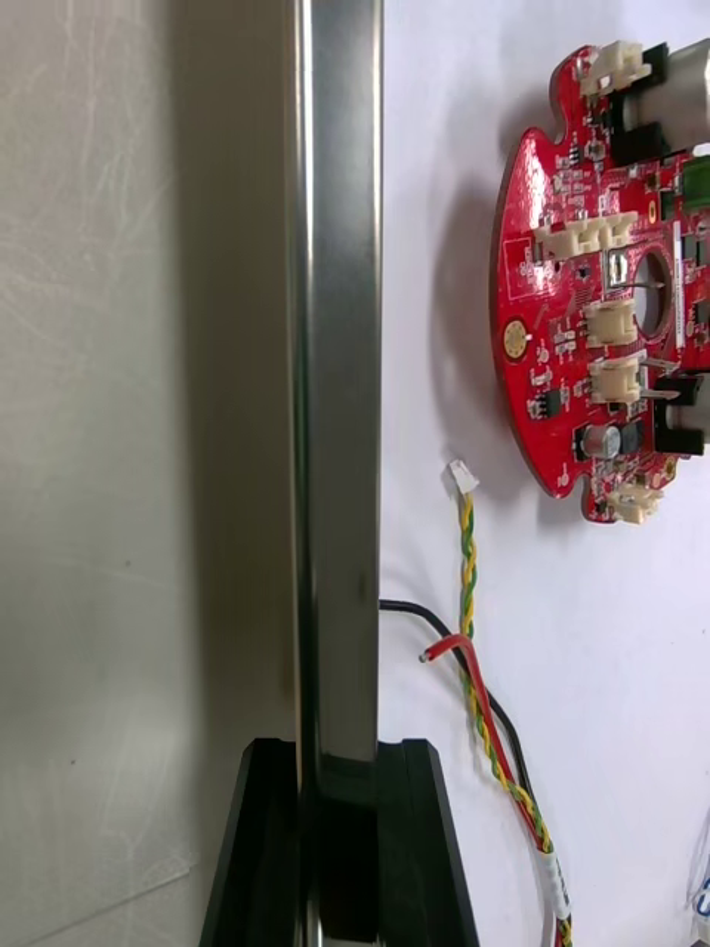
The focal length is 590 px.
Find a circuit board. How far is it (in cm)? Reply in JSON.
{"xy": [570, 244], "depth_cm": 11.1}
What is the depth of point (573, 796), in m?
0.169
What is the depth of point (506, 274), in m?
0.112
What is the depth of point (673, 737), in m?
0.190
